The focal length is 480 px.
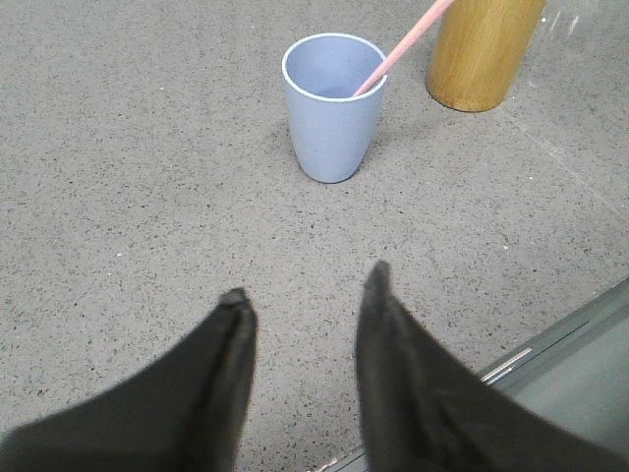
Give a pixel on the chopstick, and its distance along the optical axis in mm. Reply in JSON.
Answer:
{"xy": [402, 47], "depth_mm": 323}

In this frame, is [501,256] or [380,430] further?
[501,256]

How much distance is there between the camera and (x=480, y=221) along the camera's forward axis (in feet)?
1.321

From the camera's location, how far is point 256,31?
0.558 meters

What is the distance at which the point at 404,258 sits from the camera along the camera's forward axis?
380 millimetres

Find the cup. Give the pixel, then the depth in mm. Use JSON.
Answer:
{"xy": [333, 107], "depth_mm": 336}

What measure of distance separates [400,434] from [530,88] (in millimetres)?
499

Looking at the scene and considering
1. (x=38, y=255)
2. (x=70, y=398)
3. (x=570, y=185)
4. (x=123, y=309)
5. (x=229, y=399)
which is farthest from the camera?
(x=570, y=185)

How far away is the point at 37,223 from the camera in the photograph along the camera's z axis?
0.393m

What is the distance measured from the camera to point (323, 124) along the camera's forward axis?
352 millimetres

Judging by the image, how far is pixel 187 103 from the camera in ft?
1.584

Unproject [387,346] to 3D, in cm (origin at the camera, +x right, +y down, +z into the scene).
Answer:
(1.5, 2.7, 9.7)

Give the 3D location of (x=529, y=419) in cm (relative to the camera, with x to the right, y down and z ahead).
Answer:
(3.1, 2.9, 7.0)

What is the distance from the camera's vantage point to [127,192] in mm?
414

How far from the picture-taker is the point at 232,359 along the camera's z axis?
91mm

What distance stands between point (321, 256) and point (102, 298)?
0.165m

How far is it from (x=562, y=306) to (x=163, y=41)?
1.560 ft

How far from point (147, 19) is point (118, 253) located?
324 millimetres

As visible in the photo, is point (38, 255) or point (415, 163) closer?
point (38, 255)
